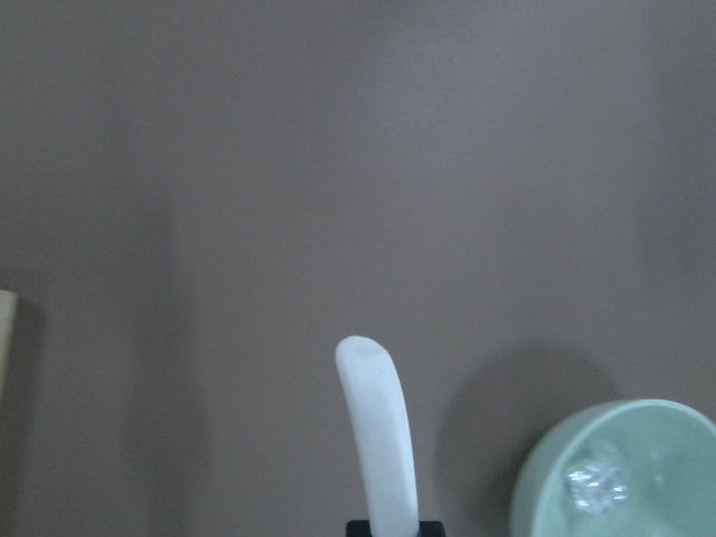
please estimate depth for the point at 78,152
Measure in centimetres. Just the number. 26
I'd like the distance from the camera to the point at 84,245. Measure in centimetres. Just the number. 26
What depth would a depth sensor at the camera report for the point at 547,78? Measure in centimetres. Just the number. 32
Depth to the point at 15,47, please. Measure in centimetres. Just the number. 25
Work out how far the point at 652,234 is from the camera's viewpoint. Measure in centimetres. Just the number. 33
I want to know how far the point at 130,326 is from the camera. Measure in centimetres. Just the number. 26
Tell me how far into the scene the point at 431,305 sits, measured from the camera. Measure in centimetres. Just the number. 29
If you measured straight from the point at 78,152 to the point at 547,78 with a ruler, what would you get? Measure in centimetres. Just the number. 27
